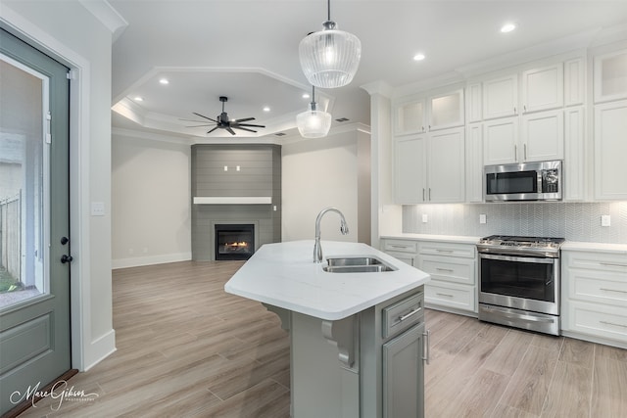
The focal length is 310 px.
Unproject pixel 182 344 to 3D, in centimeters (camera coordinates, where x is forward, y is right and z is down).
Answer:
(284, -120, 124)

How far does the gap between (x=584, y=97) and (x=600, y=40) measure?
547 millimetres

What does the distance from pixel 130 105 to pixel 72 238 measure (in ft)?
13.1

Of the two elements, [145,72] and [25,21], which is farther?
[145,72]

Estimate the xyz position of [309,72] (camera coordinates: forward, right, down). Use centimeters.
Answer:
(190, -3, -83)

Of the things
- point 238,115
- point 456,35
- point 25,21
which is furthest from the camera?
point 238,115

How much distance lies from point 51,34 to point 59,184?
1.00 m

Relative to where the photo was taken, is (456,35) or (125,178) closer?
(456,35)

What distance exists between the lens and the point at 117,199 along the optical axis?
623cm

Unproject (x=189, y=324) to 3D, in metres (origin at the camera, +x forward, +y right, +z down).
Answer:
(3.31, -1.32, 1.23)

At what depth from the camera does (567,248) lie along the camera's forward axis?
2873mm

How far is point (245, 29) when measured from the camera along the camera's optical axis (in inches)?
114

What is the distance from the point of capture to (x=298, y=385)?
5.46 feet

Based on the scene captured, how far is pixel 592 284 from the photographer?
279 cm

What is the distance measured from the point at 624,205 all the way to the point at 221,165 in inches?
266

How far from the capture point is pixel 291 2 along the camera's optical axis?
99.1 inches

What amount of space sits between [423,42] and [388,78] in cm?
83

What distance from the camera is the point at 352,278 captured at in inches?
61.8

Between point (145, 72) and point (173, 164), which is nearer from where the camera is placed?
point (145, 72)

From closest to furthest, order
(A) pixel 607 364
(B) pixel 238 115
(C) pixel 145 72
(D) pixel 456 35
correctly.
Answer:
(A) pixel 607 364
(D) pixel 456 35
(C) pixel 145 72
(B) pixel 238 115

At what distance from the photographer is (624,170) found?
2.85 metres

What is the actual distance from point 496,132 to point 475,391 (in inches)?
106

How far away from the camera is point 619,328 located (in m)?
2.68
